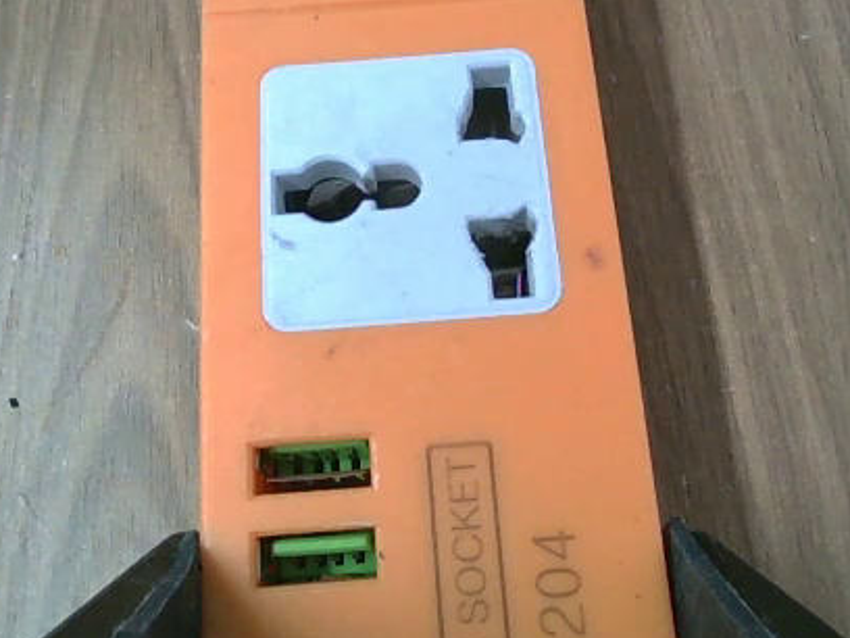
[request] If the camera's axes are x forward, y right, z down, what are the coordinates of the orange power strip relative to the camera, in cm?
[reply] (8.2, 0.0, 3.2)
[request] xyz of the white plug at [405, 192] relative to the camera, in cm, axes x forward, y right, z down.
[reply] (9.9, -0.4, -1.3)
